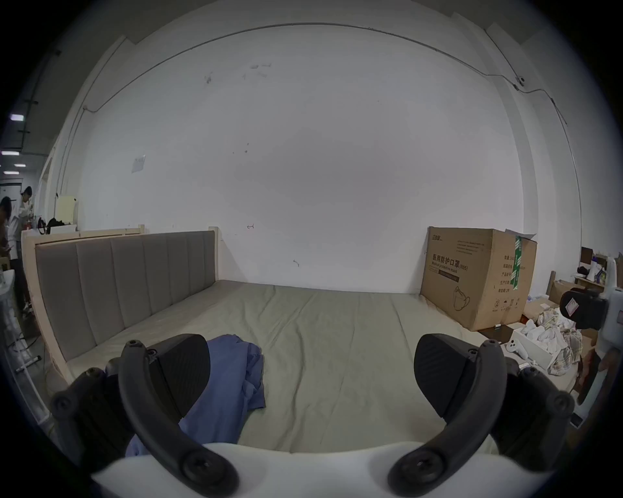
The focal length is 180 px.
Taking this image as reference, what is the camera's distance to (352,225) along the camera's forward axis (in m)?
1.201

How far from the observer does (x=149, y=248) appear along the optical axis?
59.9cm

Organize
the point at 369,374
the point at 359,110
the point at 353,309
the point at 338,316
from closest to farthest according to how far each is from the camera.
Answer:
the point at 369,374 → the point at 338,316 → the point at 353,309 → the point at 359,110

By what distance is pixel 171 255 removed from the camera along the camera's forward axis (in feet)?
2.445

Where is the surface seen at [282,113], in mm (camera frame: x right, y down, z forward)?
(-221, -1014, 1125)

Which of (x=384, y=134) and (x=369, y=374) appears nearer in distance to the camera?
(x=369, y=374)

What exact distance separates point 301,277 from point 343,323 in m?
0.545

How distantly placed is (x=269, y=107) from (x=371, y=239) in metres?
1.264

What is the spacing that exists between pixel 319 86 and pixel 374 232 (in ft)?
4.059

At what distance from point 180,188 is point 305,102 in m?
1.194

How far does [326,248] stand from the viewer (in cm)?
122.6

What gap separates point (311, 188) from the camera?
118.6 centimetres

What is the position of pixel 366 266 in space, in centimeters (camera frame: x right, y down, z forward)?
(37.5, 11.8, 122.5)

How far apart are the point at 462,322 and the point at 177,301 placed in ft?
4.925

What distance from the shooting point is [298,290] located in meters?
1.185

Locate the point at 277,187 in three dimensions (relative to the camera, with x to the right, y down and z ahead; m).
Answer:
(-0.229, -0.422, 1.193)

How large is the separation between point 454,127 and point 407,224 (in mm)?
1053

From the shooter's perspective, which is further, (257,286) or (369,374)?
(257,286)

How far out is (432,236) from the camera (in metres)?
1.128

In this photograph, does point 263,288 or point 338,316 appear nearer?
point 338,316

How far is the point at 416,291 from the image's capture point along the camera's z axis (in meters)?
1.226

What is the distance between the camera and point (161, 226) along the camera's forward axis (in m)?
1.249

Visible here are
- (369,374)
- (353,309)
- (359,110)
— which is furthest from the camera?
(359,110)
